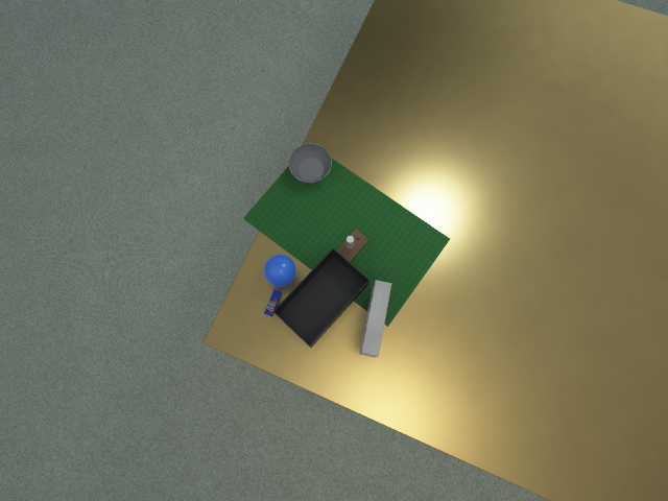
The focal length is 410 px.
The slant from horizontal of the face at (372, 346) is 0°.
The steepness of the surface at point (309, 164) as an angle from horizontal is 1°.
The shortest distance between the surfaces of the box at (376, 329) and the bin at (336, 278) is 1 centimetre.
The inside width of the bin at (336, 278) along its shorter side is 9 centimetres.
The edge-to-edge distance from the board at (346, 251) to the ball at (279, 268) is 9 centimetres.
